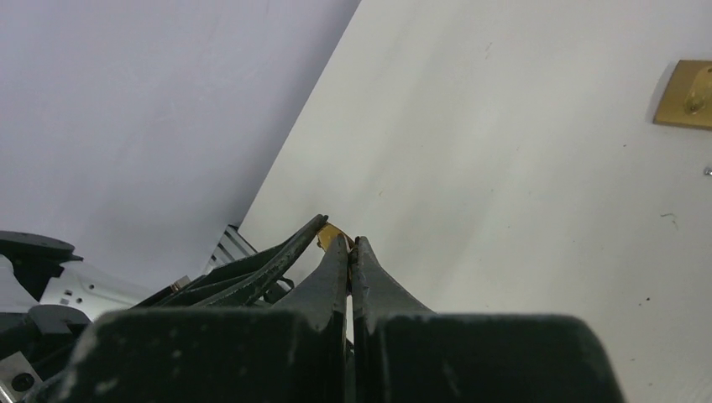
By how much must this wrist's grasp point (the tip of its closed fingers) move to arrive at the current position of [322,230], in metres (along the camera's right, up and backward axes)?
(-0.013, 0.004, -0.019)

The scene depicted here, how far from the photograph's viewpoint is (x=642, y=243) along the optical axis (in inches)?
13.54

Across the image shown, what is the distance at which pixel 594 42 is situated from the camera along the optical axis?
42.8cm

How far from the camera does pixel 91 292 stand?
41.0 centimetres

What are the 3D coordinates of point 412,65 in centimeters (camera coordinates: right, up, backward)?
(9.6, 22.5, -59.1)

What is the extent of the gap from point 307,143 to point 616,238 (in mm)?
506

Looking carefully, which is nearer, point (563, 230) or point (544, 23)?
point (563, 230)

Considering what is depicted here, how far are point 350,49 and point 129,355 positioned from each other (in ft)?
2.408

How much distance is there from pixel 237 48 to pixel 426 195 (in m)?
0.433

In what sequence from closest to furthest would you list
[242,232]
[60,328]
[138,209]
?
1. [60,328]
2. [138,209]
3. [242,232]

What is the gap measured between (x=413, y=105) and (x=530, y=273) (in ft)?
0.989

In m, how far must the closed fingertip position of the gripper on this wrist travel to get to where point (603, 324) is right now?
0.324

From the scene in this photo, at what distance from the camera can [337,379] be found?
62mm

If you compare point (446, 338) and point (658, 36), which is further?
point (658, 36)

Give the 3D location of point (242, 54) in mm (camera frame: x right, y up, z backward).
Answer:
(-203, 270, -657)

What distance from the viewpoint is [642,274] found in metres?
0.337

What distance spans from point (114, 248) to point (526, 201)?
66.8 cm

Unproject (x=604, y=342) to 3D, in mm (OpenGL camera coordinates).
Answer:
(236, -131, -339)

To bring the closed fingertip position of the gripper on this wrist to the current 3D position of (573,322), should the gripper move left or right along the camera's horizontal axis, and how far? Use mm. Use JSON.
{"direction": "right", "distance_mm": 23}

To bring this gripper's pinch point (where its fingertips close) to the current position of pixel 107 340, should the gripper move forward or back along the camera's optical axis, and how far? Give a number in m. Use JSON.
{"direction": "back", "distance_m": 0.117}

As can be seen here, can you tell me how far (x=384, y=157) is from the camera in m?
0.568

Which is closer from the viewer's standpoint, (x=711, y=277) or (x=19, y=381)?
(x=19, y=381)

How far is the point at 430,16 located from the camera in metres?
0.600

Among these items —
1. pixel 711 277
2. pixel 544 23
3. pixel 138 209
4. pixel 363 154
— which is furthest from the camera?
pixel 138 209

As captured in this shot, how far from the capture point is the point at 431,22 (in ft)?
1.953

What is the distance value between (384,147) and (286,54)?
0.306m

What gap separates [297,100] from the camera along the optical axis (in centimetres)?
76.9
